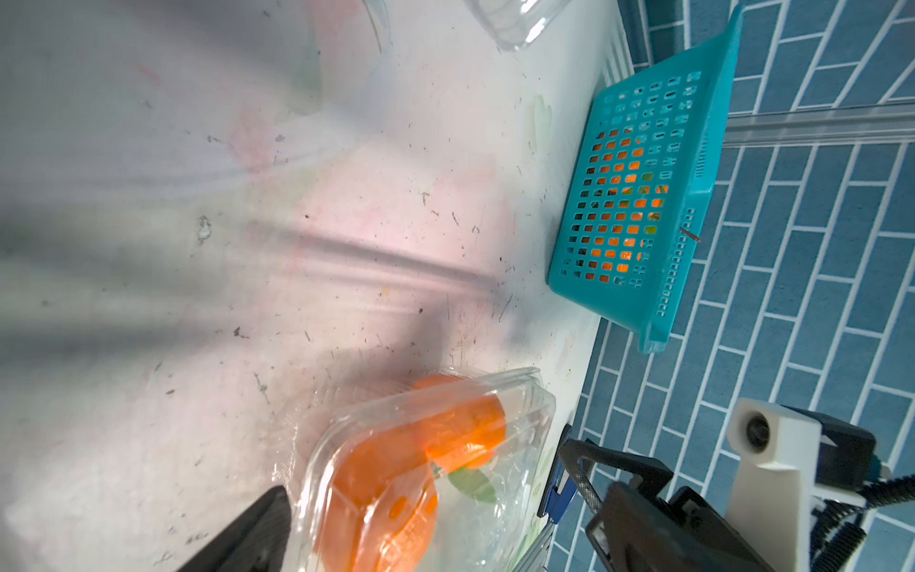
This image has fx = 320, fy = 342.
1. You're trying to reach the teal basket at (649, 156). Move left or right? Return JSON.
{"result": "right"}
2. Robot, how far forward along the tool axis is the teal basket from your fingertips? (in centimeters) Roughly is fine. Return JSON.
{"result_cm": 24}
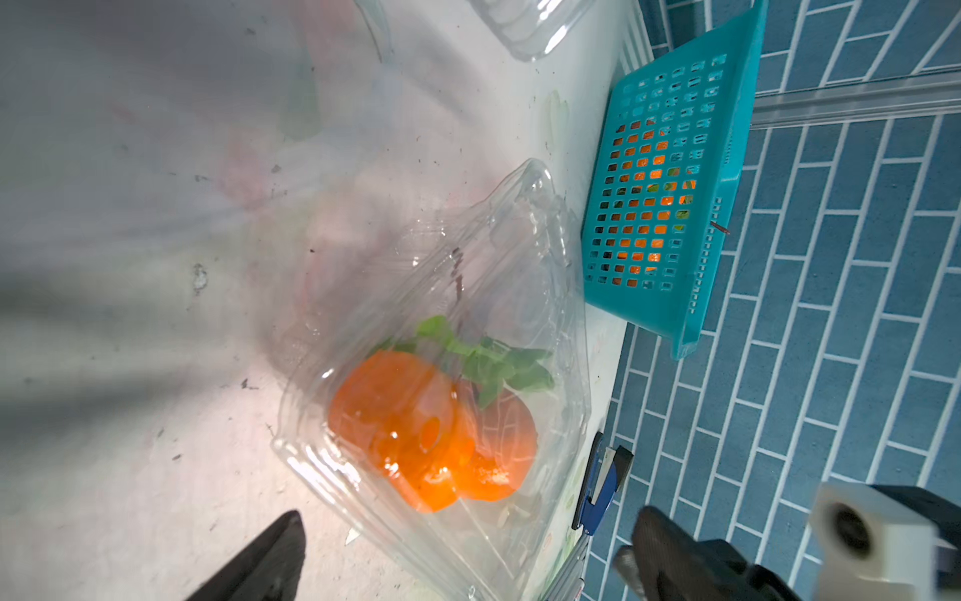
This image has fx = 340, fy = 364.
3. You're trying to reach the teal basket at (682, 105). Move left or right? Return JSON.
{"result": "right"}
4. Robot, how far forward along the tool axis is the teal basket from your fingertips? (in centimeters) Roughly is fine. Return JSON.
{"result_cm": 25}
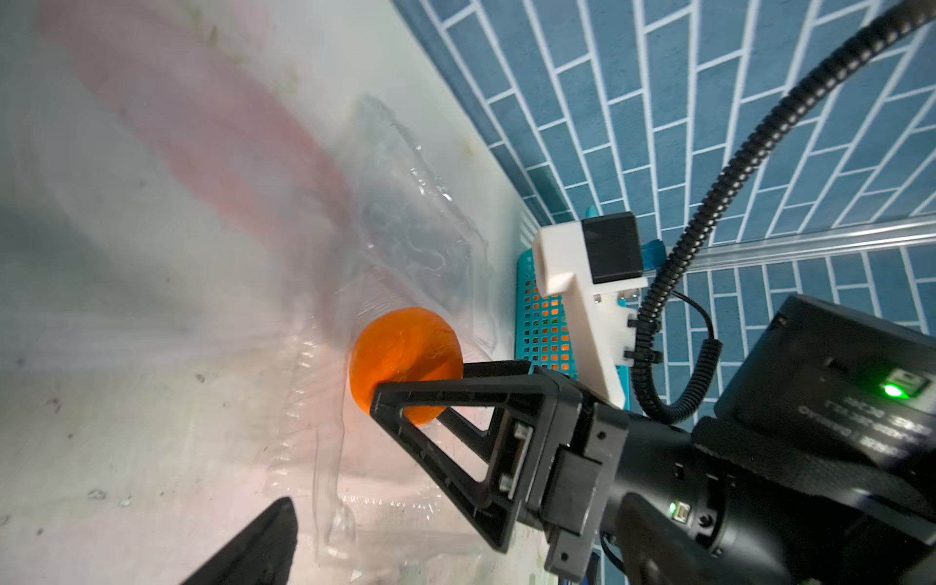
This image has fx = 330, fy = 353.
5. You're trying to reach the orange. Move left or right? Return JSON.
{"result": "left"}
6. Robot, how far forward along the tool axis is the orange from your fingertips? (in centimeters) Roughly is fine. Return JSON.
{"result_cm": 7}
